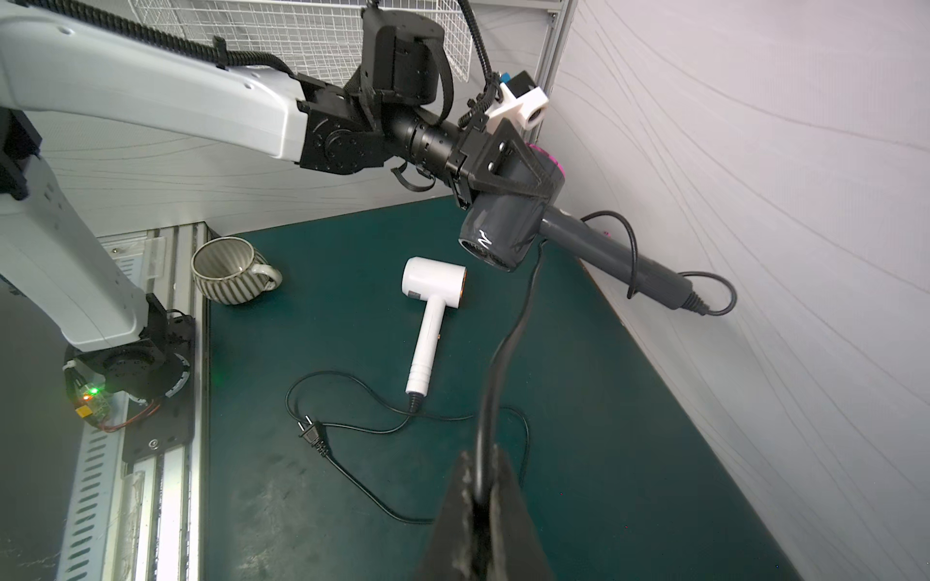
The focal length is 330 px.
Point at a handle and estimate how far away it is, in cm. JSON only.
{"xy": [598, 243], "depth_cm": 31.1}
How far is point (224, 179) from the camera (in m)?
0.62
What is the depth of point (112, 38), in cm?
19.9
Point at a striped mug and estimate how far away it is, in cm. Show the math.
Location: (226, 271)
Edge pixels: (218, 238), (248, 301)
Size in the image = sqrt((248 - 218)**2 + (301 - 238)**2) = 70 px
Physical size ~ 11.4 cm
Distance from the camera = focal length * physical size / size in the image = 330 * 11.4 / 70 = 53.7 cm
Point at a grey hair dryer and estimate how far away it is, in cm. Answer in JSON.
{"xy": [503, 226], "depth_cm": 29.1}
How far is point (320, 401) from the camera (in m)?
0.52
